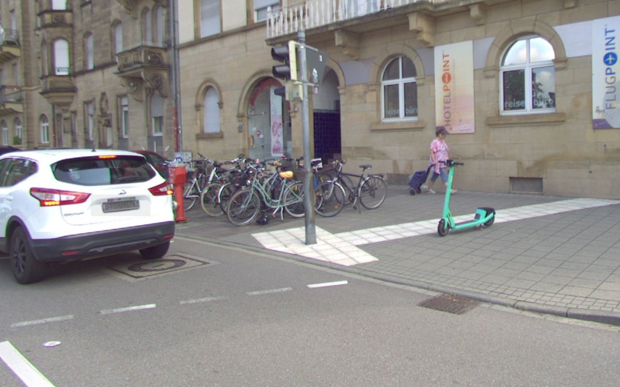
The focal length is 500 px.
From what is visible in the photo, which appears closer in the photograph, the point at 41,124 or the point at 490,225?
the point at 490,225

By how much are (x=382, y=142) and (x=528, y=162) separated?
4.23 metres

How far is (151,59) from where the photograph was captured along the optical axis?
861 inches

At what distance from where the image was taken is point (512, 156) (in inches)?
440

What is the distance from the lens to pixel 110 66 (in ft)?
85.1

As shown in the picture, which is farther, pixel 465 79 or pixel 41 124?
pixel 41 124

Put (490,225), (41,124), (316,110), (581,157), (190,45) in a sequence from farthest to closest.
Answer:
(41,124)
(190,45)
(316,110)
(581,157)
(490,225)

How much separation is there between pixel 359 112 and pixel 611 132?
681cm

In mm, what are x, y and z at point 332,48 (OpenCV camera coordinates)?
(715, -4286, 14955)

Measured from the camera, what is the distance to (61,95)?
1169 inches

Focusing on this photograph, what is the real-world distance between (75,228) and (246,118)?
44.3ft

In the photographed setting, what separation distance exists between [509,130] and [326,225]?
16.8 ft

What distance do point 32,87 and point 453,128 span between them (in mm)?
31967

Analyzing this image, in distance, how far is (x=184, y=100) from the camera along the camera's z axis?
21.3m

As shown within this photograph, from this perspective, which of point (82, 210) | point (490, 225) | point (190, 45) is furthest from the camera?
point (190, 45)

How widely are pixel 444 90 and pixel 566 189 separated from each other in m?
3.78

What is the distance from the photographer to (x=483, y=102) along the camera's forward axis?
37.9ft

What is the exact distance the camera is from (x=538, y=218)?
28.0 feet

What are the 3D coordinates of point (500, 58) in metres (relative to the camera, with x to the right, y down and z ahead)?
(4.51, -3.10, 11.28)

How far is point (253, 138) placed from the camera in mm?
18657

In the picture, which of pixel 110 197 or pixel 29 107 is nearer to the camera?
pixel 110 197

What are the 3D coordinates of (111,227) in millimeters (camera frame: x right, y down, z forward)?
(-2152, 347, 5765)

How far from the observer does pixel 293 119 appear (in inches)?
649
